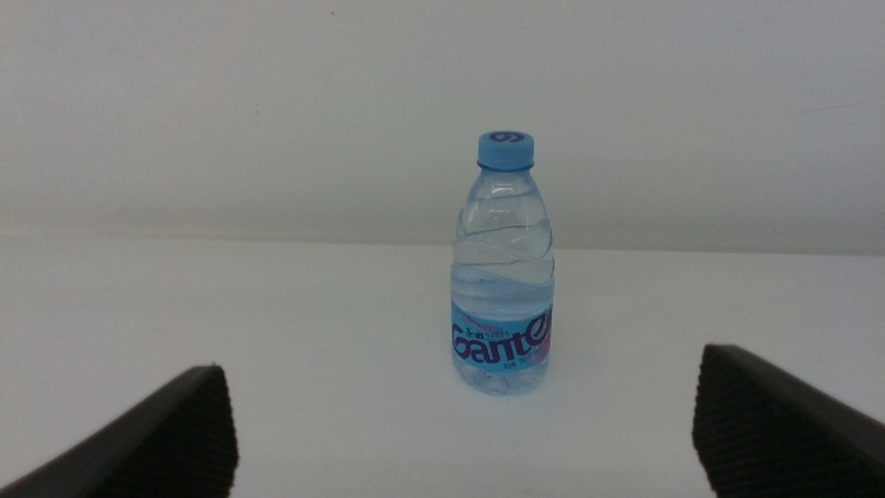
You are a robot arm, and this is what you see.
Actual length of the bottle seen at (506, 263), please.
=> 16 centimeters
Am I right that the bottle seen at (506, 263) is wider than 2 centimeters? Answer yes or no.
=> yes
